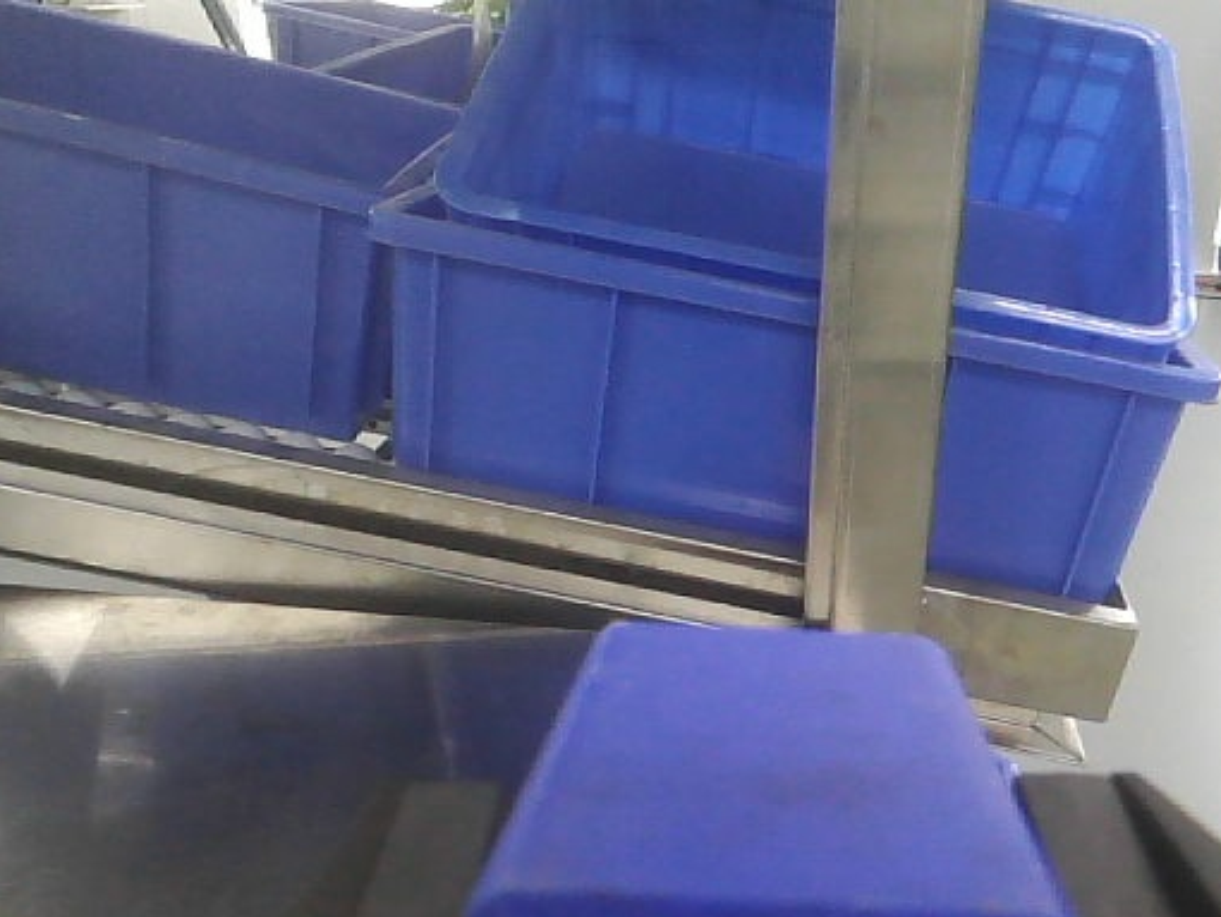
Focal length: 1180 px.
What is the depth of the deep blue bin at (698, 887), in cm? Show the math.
Physical span ≈ 3.9 cm
Opposite edges: (480, 887), (1057, 887)
Apparent span = 1057 − 480 = 577 px
Distance = focal length × physical span ÷ apparent span = 1180 × 3.9 ÷ 577 = 8.0 cm
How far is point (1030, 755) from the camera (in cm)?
67.6
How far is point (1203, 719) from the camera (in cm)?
182.6
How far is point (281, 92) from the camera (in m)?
0.893
